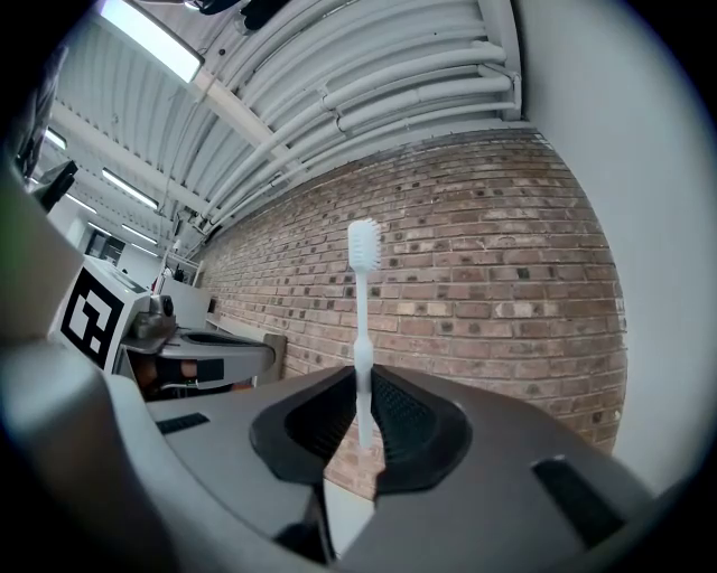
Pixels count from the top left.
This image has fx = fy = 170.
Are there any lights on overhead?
Yes, several long ceiling lights are on.

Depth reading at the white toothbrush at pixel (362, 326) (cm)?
11.3

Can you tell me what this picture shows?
A gripper holds a pale toothbrush upright in a room with a brick wall, white pipes along the ceiling and a black-and-white square marker off to the left.

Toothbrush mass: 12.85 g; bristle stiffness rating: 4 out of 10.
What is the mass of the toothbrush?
The toothbrush has a mass of 12.85 g.

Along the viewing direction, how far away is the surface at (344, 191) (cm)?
94.8

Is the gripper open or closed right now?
Closed on an object

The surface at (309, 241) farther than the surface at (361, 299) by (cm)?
81.8

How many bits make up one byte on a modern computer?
Eight bits

